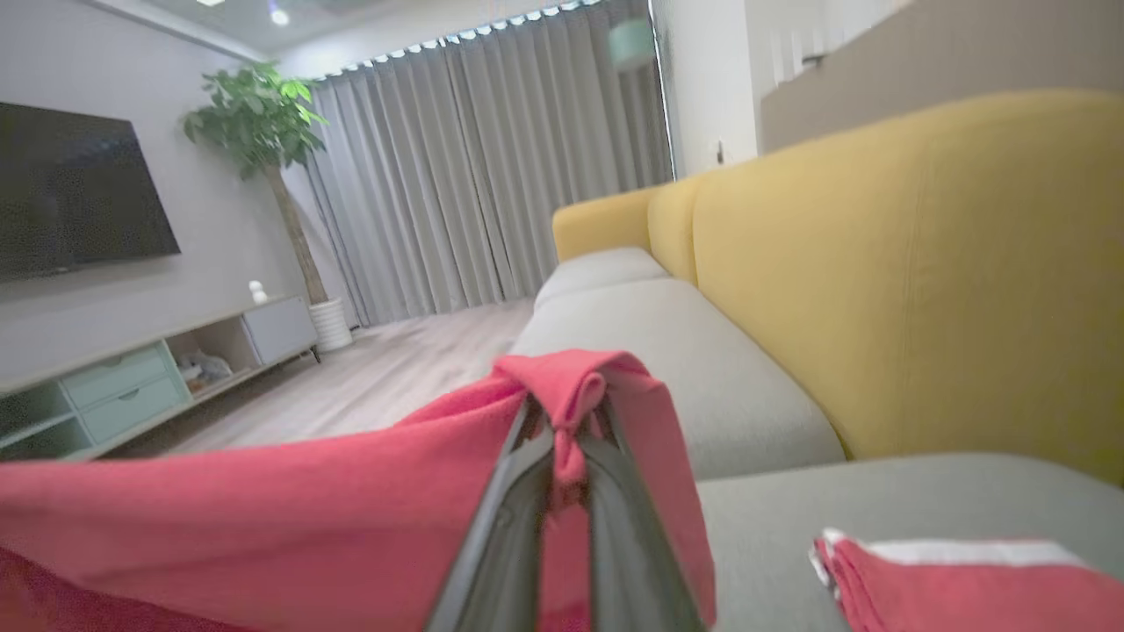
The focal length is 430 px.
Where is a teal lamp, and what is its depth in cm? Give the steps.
Position in the image: (630, 36)
Endpoints: (610, 52), (653, 38)
Size in the image = sqrt((653 - 610)**2 + (52 - 38)**2) = 45 px
Physical size ~ 27.6 cm
Depth = focal length * physical size / size in the image = 430 * 27.6 / 45 = 263.7 cm
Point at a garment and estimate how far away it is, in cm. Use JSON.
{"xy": [299, 536], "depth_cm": 10.3}
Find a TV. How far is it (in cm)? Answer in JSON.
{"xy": [83, 218], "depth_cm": 185.3}
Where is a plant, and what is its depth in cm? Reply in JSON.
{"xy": [255, 119], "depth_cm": 268.3}
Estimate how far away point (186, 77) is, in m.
2.567
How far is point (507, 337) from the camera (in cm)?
258.3
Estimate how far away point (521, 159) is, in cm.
343.3
